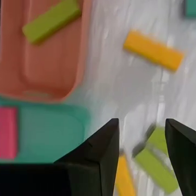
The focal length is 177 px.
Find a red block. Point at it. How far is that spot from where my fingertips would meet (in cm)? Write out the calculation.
Where the fingertips would meet: pixel (140, 128), depth: about 10.9 cm
Red block: pixel (6, 132), depth: about 24.7 cm
Ahead = object depth - fingertip depth = 24.7 - 10.9 = 13.8 cm
Right of the fingertips: about -17.5 cm
Down from the fingertips: about 3.0 cm
Distance = sqrt(ahead^2 + right^2 + down^2) = sqrt(13.8^2 + (-17.5)^2 + 3.0^2) = 22.5 cm
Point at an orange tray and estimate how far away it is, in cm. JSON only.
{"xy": [66, 71], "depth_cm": 24.9}
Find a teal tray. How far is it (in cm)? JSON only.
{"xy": [57, 130], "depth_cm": 26.2}
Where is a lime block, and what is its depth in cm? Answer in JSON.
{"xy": [52, 20], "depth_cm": 22.4}
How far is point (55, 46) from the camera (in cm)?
24.5
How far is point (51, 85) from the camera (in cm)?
24.9
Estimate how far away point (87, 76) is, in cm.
25.2
